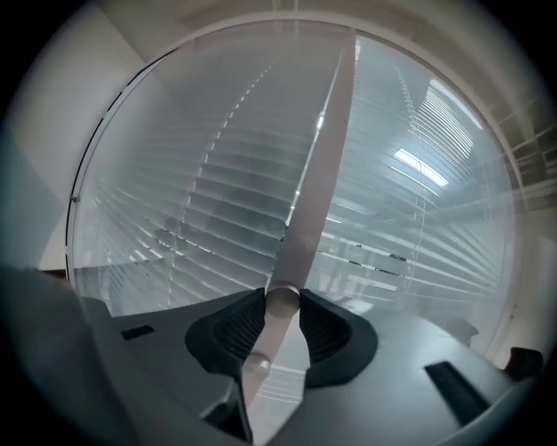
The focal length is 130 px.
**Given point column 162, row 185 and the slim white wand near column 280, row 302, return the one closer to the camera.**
the slim white wand near column 280, row 302

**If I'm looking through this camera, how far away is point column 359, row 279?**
approximately 141 millimetres

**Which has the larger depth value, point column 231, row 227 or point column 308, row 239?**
point column 231, row 227

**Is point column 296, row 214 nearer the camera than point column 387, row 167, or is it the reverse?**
point column 296, row 214

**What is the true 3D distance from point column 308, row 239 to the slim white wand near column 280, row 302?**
approximately 62 millimetres

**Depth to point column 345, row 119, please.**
approximately 117 millimetres

